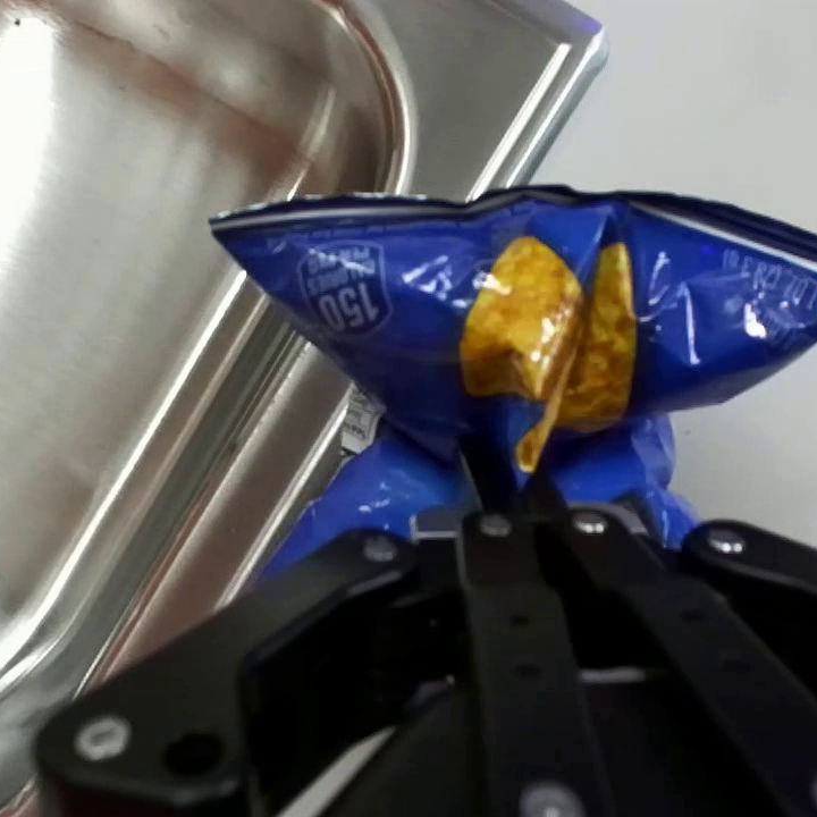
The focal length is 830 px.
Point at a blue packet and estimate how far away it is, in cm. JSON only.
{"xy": [536, 313], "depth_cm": 13.7}
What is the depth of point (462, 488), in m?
0.15
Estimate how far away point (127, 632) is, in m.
0.26
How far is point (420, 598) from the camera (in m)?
0.12
